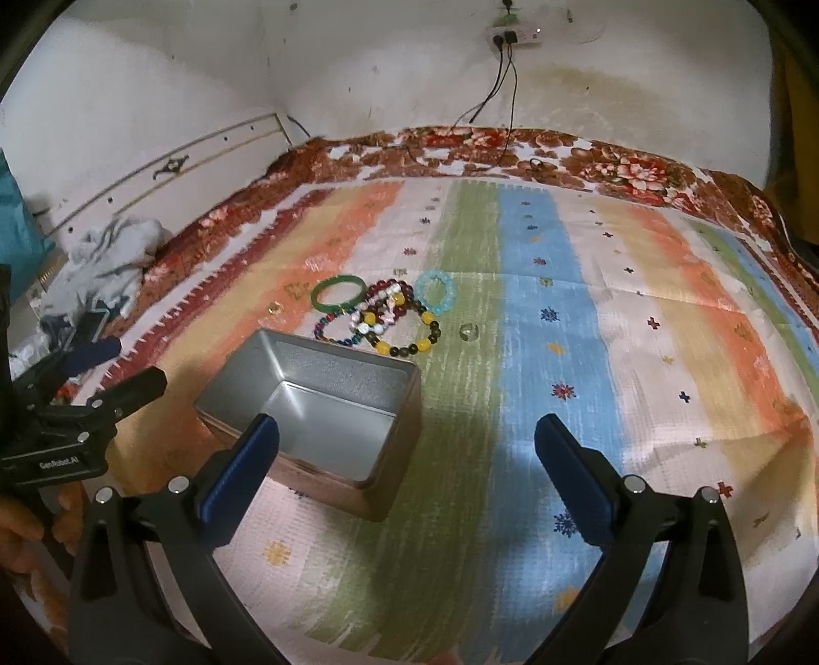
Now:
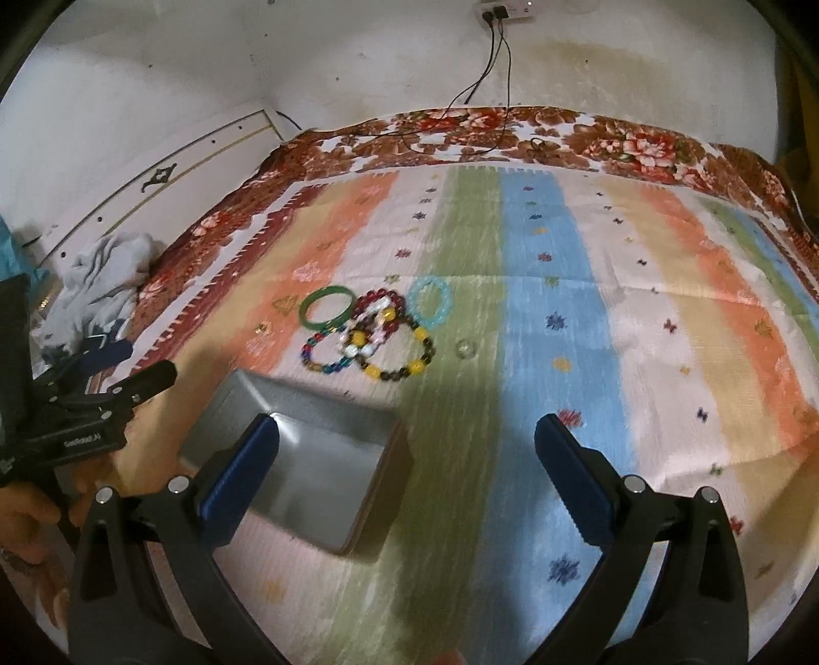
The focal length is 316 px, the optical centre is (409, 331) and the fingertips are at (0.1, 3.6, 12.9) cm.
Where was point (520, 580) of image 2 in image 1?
[527, 531]
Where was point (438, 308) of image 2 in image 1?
[443, 298]
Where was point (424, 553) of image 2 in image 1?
[433, 508]
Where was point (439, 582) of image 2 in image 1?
[448, 535]
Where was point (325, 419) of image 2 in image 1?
[340, 384]
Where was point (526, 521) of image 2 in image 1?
[530, 478]
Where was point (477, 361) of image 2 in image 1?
[479, 343]
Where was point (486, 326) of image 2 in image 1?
[487, 315]
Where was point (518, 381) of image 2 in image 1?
[516, 360]
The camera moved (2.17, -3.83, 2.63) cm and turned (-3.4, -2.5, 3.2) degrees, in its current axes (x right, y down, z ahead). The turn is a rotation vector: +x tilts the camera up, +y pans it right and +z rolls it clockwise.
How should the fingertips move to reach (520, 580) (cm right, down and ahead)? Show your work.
In image 1: (527, 531)
Lens distortion: too large to triangulate
Depth ~ 14.3 cm
Right of the camera ~ 7.0 cm
Down from the camera ~ 15.8 cm
Offset = (right, down, depth) - fingertips = (7.0, 15.8, 14.3) - (0.1, 3.6, 12.9) = (6.9, 12.2, 1.4) cm
Would the fingertips close on that exact spot? no
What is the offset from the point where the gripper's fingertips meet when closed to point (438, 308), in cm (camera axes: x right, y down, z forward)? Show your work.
In image 1: (443, 298)
Lens distortion: small
Corrected for the turn = (443, 298) rotated by (3.4, 2.5, -3.2) degrees = (455, 276)
Parallax in y = 276 - 308 = -32 px
Pixels from centre = 276 - 331 = -55 px
Depth = (focal length * move down - pixels from centre * move ahead) / parallax = (316 * (-3.83) - (-55) * 2.63) / (-32) = (-1210.28 - (-144.65)) / (-32) = -1065.63 / (-32) = 33.3 cm
Right of the camera = (x - centre x) * depth / focal length = (438 - 409) * 33.3 / 316 = 3.1 cm
Down from the camera = (y - centre y) * depth / focal length = (308 - 331) * 33.3 / 316 = -2.4 cm
Offset = (right, down, depth) - fingertips = (3.1, -2.4, 33.3) - (0.1, 3.6, 12.9) = (3.0, -6.0, 20.4) cm
Would the fingertips close on that exact spot? no
